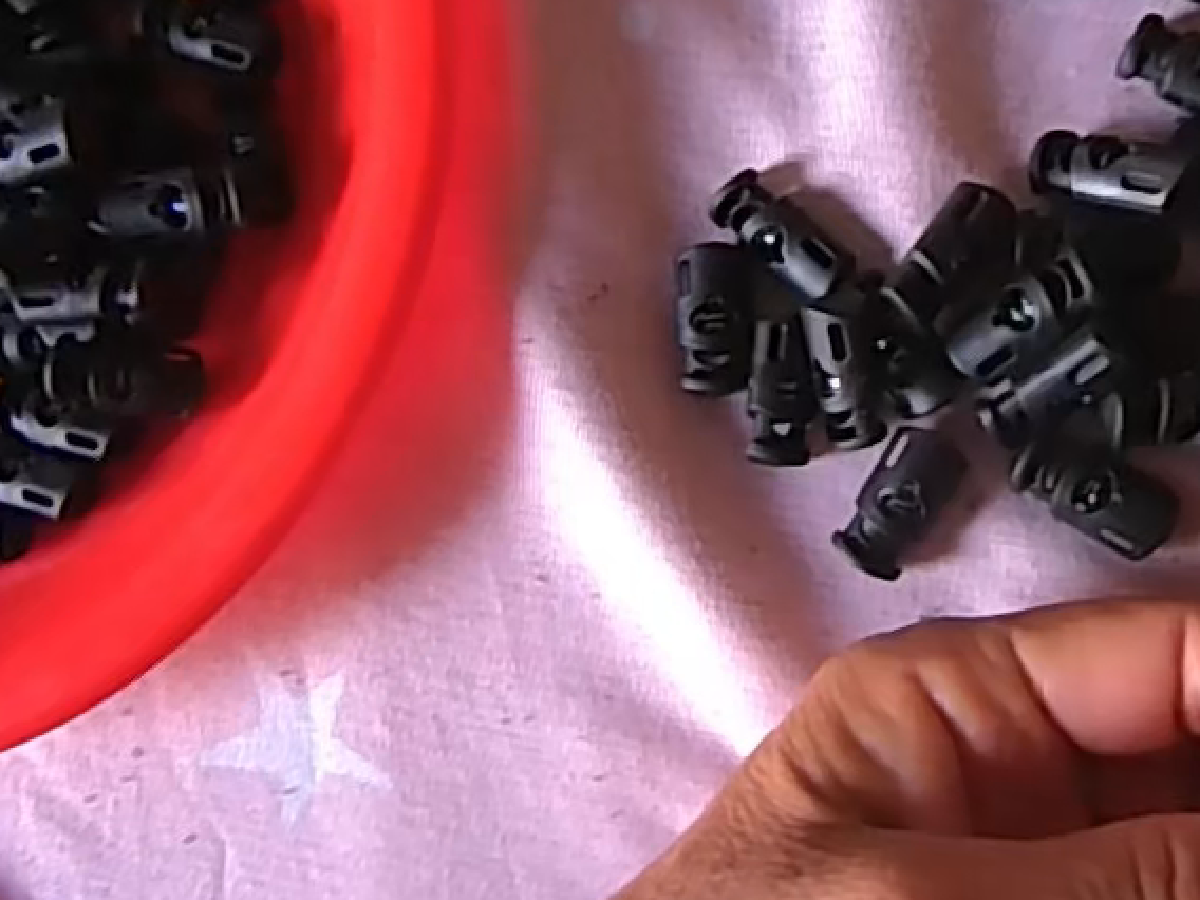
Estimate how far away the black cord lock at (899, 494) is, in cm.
21.6
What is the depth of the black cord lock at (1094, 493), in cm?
21.0
